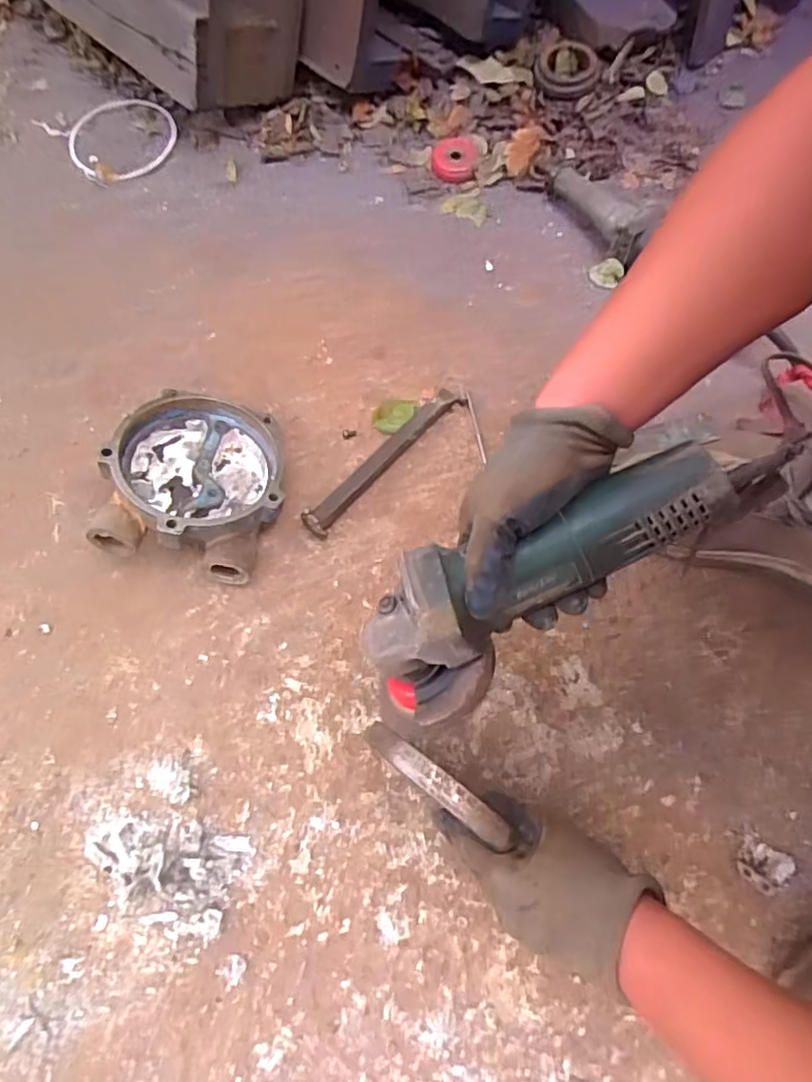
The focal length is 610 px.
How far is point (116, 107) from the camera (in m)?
0.86
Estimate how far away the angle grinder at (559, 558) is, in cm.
41.6
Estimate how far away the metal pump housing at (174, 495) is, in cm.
63.4
